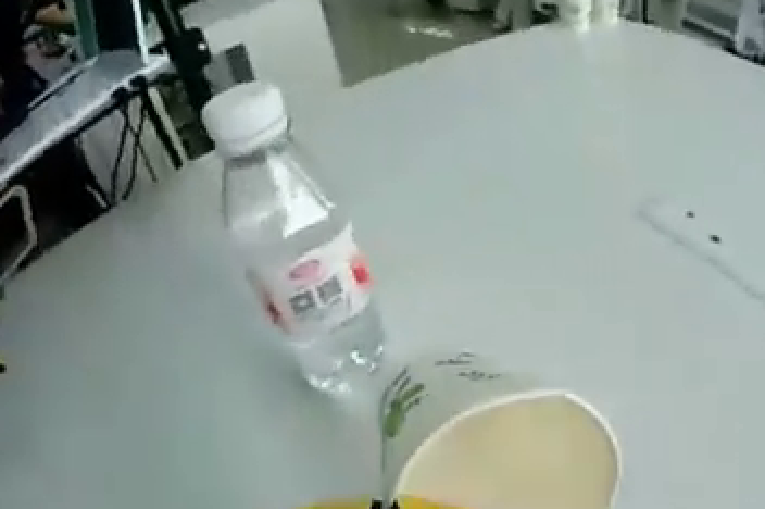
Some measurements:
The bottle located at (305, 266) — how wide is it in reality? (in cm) 4.7
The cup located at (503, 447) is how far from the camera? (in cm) 10.6
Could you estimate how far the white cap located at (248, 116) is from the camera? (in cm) 15.5
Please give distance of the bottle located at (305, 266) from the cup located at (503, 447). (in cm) 11.6
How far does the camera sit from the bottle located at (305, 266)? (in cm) 19.0
